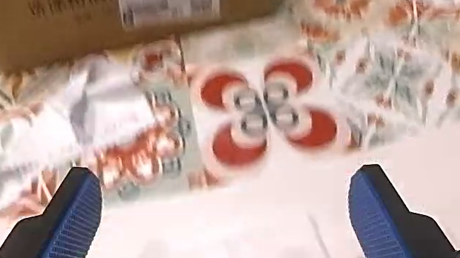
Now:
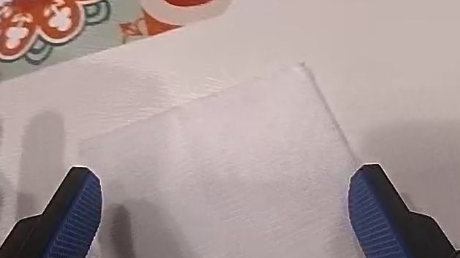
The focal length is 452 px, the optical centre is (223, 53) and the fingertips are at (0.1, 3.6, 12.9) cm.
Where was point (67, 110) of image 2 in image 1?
[150, 234]
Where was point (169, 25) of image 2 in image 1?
[222, 181]
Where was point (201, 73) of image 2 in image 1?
[242, 217]
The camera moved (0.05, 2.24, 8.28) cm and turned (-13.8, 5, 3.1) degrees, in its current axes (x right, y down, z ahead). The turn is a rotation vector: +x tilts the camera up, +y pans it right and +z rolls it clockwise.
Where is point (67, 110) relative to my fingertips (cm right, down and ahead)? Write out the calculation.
Same point in image 1: (150, 234)
Lens distortion: significant, but it mostly cancels in the depth
With the camera's turn undone = (150, 234) rotated by (13.8, -5, -3.1) degrees = (121, 123)
Disparity in x = 121 − 67 = 54 px
Pixels from centre = 121 − 223 = -102 px
Depth = (focal length × move right − pixels from centre × move ahead) ÷ disparity = (452 × 0.05 − (-102) × 8.28) ÷ 54 = (22.6 − (-844.56)) ÷ 54 = 867.16 ÷ 54 = 16.1 cm
Right of the camera ≈ -5.8 cm
Down from the camera ≈ 2.1 cm
Offset = (right, down, depth) − fingertips = (-5.8, 2.1, 16.1) − (0.1, 3.6, 12.9) = (-5.9, -1.5, 3.2) cm
Would the fingertips close on that exact spot? no
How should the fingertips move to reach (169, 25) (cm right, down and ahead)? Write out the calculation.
Same point in image 1: (222, 181)
Lens distortion: too large to triangulate
Depth ≈ 17.0 cm
Right of the camera = (x − centre x) × depth ÷ focal length = (169 − 223) × 17.0 ÷ 452 = -2.0 cm
Down from the camera = (y − centre y) × depth ÷ focal length = (25 − 53) × 17.0 ÷ 452 = -1.1 cm
Offset = (right, down, depth) − fingertips = (-2.0, -1.1, 17.0) − (0.1, 3.6, 12.9) = (-2.1, -4.7, 4.1) cm
Would the fingertips close on that exact spot? no
